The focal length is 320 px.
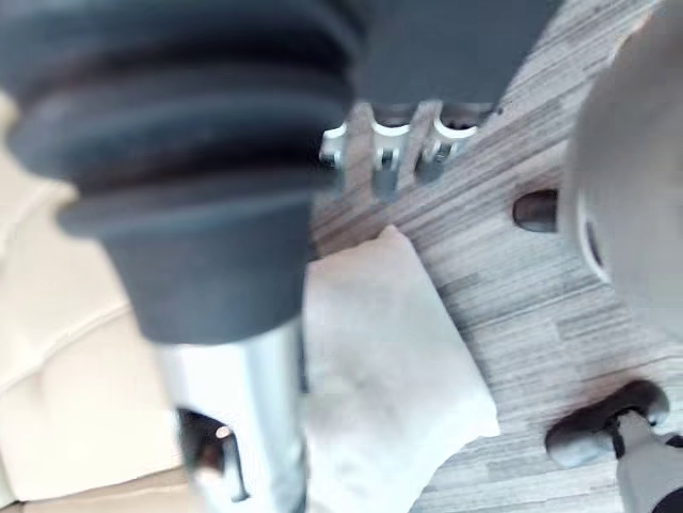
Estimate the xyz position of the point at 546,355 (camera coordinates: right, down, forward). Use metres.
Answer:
(0.333, 0.135, 0.498)

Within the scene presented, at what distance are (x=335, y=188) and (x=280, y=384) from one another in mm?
50

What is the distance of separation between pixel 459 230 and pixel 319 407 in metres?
0.38

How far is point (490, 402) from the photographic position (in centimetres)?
50.8

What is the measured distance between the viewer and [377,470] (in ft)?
1.09

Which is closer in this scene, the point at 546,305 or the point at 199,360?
the point at 199,360

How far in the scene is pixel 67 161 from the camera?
0.156ft

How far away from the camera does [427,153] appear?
0.481 feet

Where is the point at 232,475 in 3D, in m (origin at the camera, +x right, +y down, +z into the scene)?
(-0.027, 0.055, 0.085)

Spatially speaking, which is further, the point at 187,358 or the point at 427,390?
the point at 427,390

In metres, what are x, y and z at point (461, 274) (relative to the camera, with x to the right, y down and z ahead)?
(0.220, 0.010, 0.547)

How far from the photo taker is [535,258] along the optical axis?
0.50 metres

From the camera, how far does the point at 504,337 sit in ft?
1.71

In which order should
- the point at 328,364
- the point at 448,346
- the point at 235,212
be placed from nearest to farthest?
1. the point at 235,212
2. the point at 328,364
3. the point at 448,346

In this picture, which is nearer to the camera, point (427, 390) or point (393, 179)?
point (393, 179)

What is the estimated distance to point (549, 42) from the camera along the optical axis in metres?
0.48

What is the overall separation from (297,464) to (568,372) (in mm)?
546

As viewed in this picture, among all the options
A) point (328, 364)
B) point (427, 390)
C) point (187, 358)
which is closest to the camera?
point (187, 358)

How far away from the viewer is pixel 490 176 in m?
0.53

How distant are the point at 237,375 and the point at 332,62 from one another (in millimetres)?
69

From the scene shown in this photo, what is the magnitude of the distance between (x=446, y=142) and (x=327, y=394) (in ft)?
0.90

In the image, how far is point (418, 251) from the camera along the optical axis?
57.9cm

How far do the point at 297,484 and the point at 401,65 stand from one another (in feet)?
0.40
